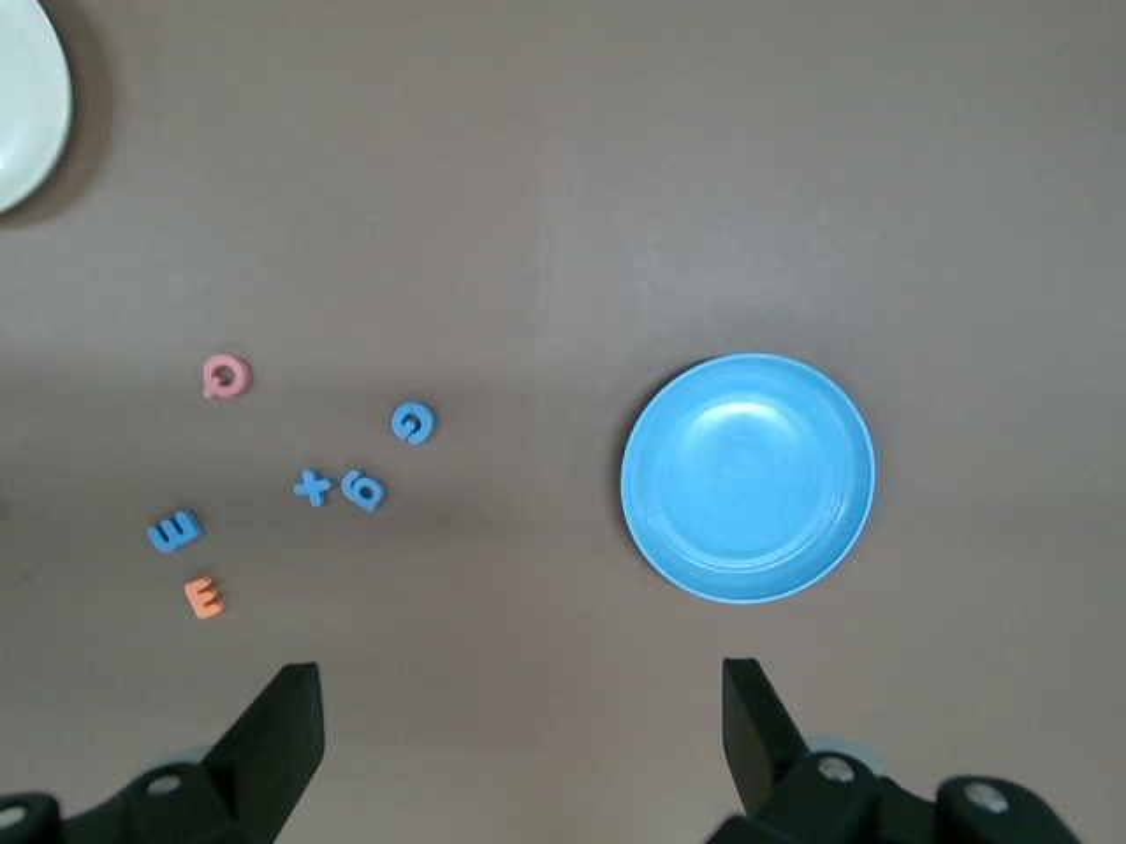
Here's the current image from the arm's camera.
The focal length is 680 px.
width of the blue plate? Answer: Best guess: 197 mm.
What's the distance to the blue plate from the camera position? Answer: Roughly 546 mm.
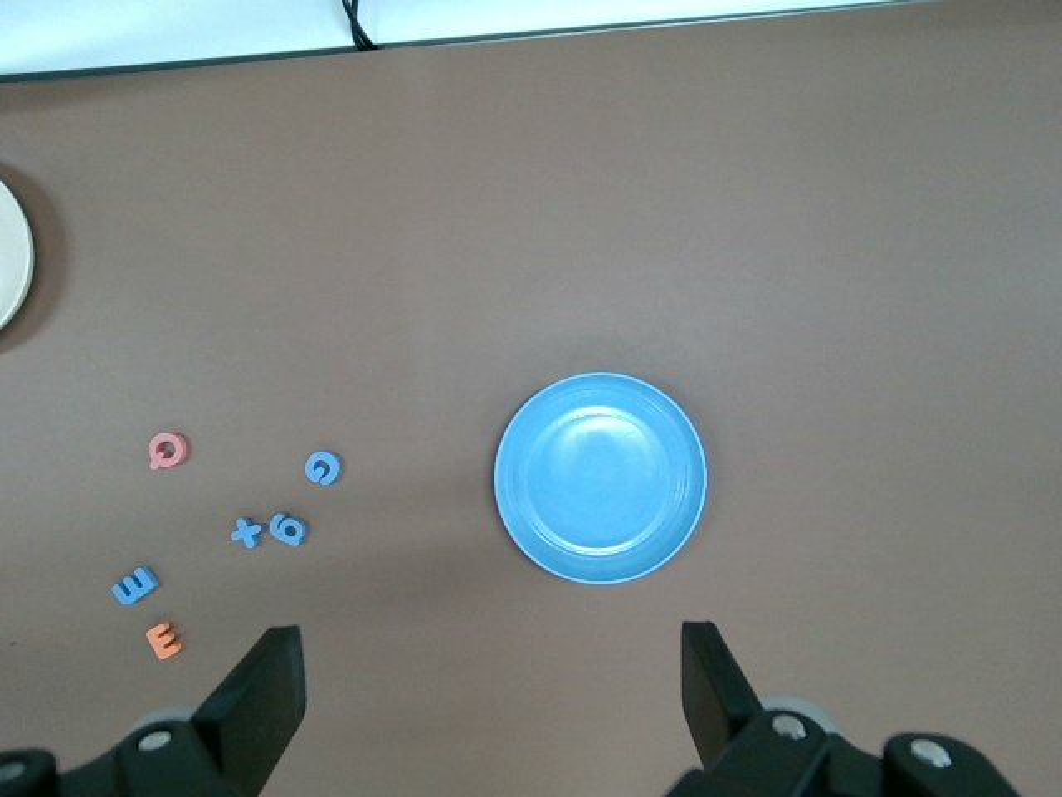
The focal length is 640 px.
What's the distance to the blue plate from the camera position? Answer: Roughly 618 mm.
